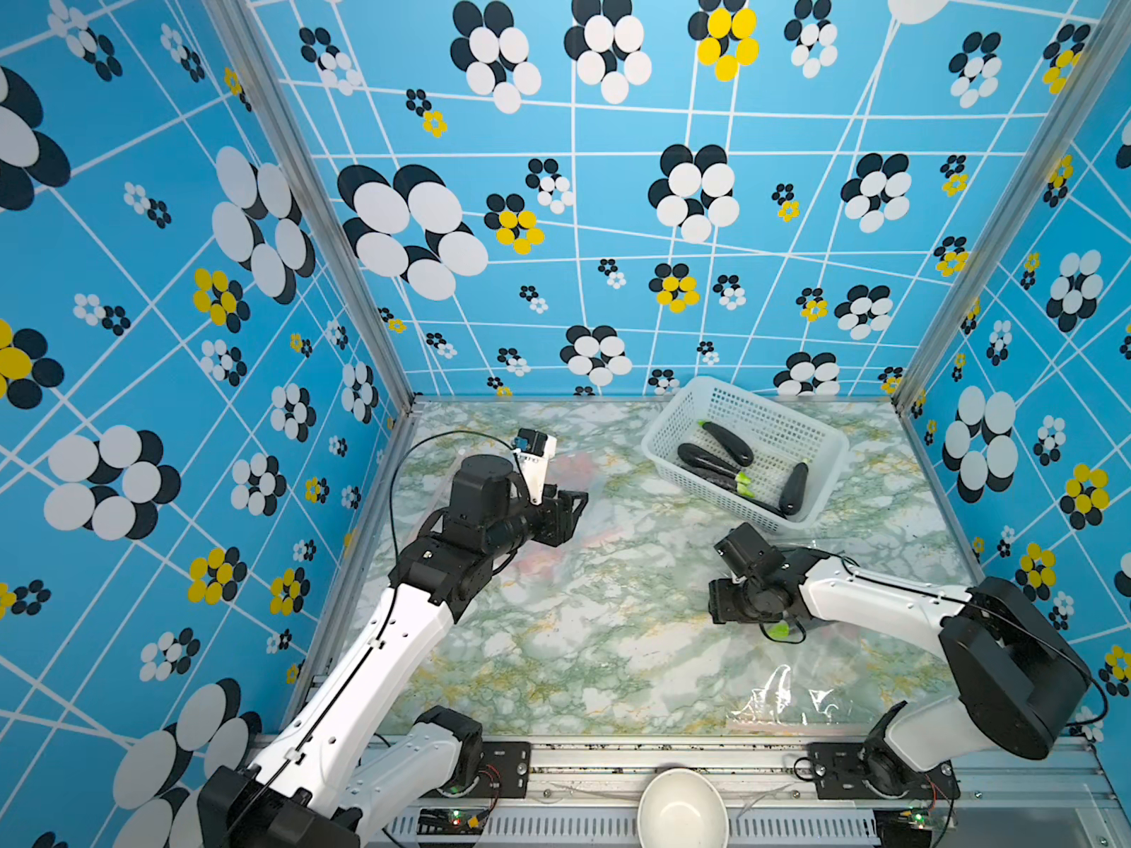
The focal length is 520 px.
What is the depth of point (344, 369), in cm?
101.9
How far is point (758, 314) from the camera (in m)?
1.104
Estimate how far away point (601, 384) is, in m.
1.243
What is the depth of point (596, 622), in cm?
89.5
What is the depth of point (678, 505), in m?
1.052
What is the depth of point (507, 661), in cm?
85.7
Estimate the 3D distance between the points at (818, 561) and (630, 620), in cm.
38.1
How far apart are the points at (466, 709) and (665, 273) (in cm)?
85.2
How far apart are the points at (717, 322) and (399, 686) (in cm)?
89.9
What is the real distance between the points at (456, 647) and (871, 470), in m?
0.880
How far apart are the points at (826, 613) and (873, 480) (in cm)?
55.8
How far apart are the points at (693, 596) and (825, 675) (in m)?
0.241
